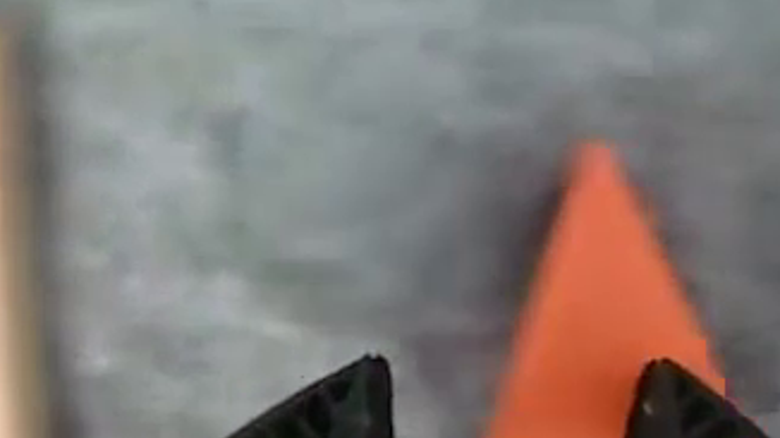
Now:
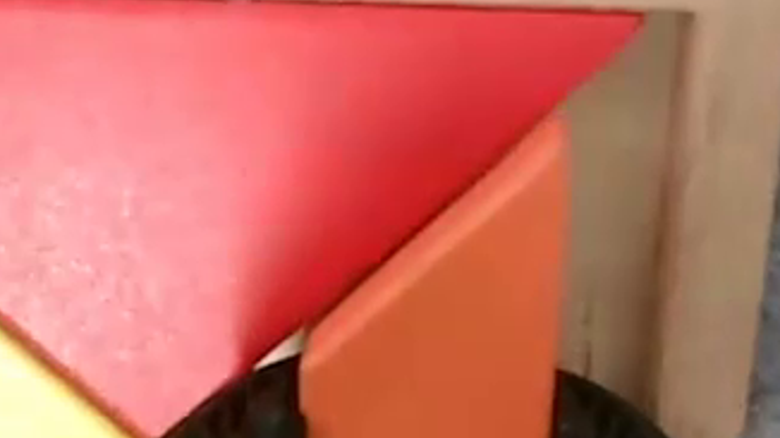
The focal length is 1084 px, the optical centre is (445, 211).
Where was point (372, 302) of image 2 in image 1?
out of view
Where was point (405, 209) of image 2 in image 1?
out of view
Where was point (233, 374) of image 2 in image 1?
out of view
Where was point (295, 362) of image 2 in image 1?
out of view
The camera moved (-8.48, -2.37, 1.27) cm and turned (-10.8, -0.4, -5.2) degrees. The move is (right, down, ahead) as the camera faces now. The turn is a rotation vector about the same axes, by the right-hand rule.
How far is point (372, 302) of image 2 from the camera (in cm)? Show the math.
In image 1: out of view, so can't triangulate
Depth ≈ 10.9 cm
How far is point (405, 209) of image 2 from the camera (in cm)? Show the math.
In image 1: out of view, so can't triangulate
Depth ≈ 11.0 cm
